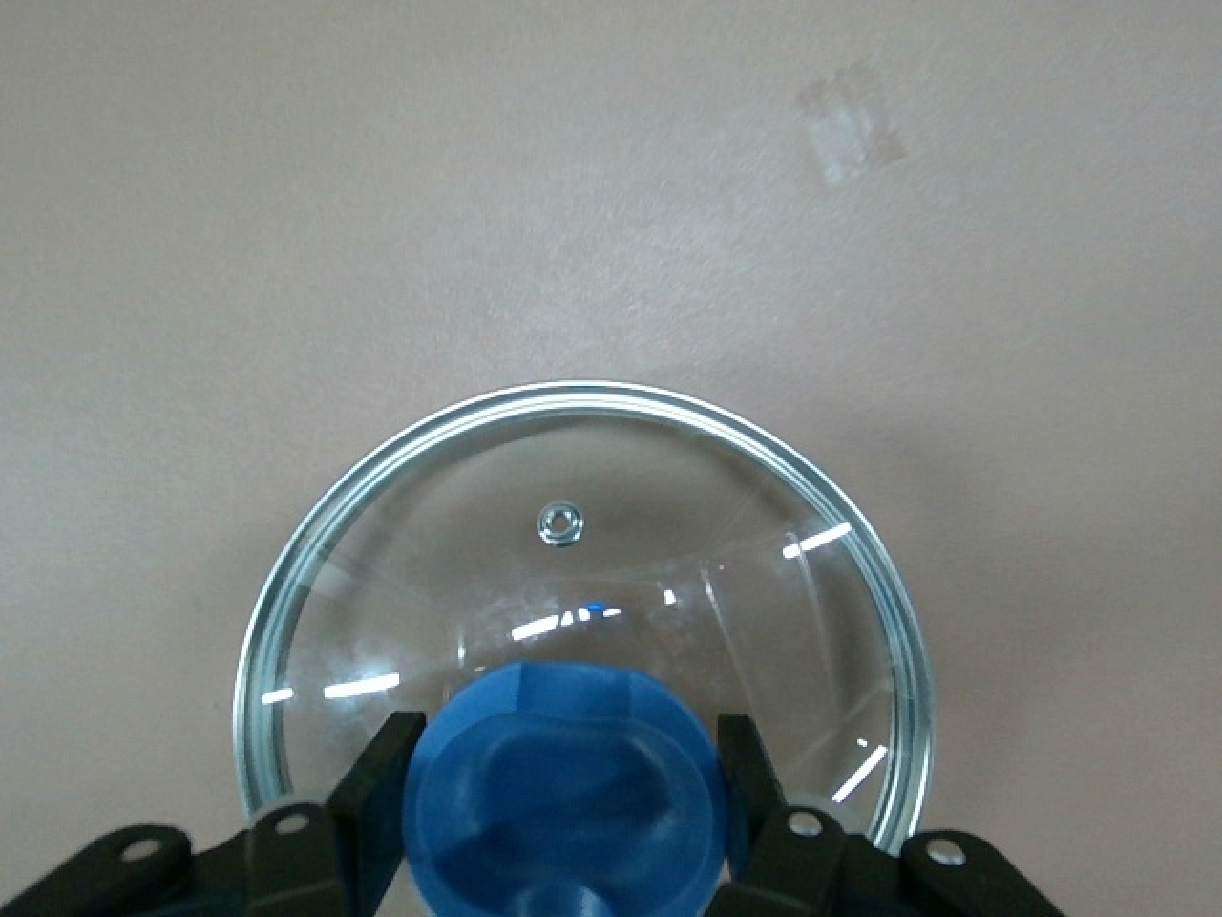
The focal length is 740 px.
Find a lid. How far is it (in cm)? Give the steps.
Location: (608, 524)
Endpoints: (265, 587), (915, 626)
Span in the image = √((915 - 265)² + (626 - 587)²) = 651 px
Real span ≈ 16.8 cm
Distance = focal length · real span / span in the image = 740 · 16.8 / 651 = 19.1 cm
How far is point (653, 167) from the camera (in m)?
0.206
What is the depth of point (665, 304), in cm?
20.9
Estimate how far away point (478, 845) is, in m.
0.130
